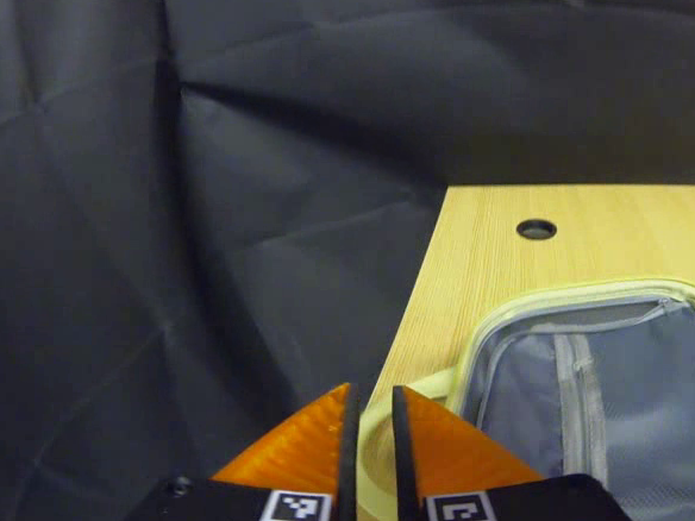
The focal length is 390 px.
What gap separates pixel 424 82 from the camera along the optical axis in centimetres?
46.2

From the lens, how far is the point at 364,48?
44.8 cm

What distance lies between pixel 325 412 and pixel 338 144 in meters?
0.551

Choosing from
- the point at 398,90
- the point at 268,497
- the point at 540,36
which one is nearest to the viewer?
the point at 268,497

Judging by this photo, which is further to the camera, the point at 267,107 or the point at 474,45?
the point at 267,107

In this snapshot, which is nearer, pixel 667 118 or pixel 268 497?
pixel 268 497

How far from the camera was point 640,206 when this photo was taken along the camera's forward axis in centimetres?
37.7

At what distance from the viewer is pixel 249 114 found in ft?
1.948

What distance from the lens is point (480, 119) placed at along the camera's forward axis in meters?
0.476

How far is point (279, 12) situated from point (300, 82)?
13.5 cm

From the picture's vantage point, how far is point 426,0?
36.2cm

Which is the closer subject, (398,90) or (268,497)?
(268,497)

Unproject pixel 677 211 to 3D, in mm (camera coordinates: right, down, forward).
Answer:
(419, -61, 346)

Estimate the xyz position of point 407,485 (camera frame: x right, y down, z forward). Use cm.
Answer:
(1.3, 6.1, 7.5)

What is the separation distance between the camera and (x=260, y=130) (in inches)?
23.36

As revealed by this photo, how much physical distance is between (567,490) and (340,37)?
0.568 m

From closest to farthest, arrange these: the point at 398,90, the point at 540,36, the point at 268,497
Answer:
the point at 268,497, the point at 540,36, the point at 398,90

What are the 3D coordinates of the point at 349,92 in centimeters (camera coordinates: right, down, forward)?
(-0.1, -28.3, 51.5)

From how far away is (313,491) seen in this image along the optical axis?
2.87 inches

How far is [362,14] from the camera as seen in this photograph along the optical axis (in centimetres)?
40.9

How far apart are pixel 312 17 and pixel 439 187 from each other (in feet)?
1.183

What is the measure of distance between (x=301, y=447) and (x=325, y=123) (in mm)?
570

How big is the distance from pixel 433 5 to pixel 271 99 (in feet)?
1.031
